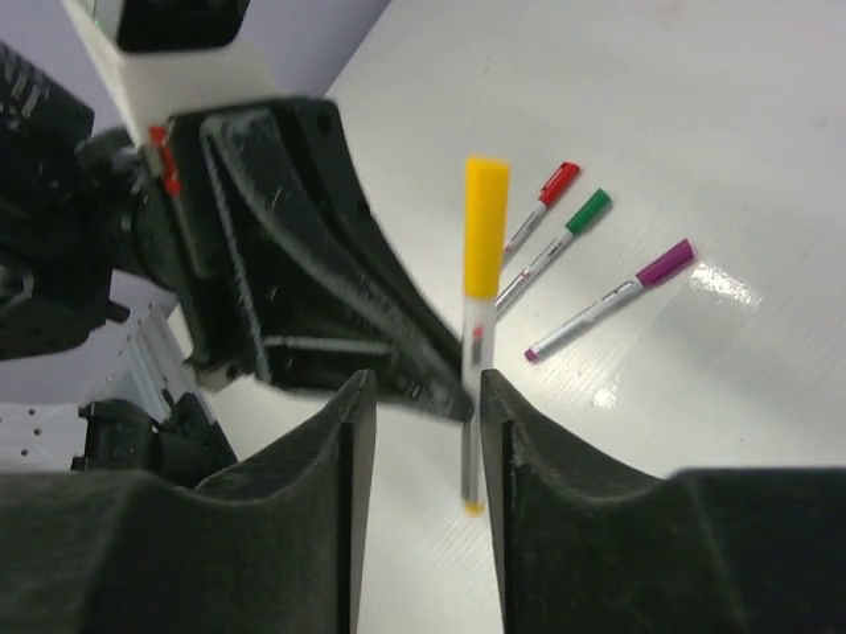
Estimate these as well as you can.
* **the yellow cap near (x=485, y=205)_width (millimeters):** 11
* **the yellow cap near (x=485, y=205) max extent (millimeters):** 40
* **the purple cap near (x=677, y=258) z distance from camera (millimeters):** 360
